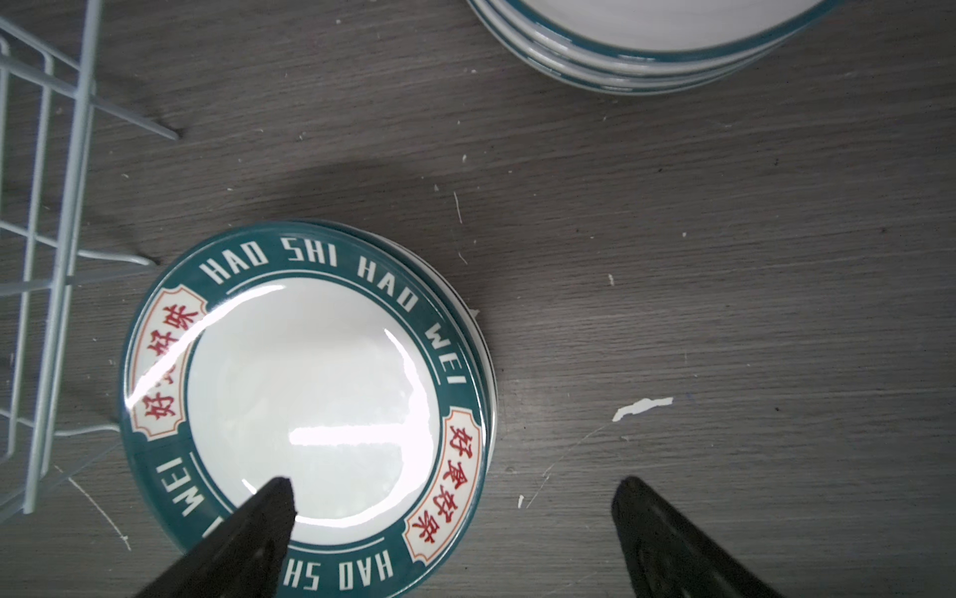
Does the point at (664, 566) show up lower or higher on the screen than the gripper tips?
lower
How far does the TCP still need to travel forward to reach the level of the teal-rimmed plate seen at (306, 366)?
7 centimeters
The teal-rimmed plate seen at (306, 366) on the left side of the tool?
yes
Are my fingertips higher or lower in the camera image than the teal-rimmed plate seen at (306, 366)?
lower
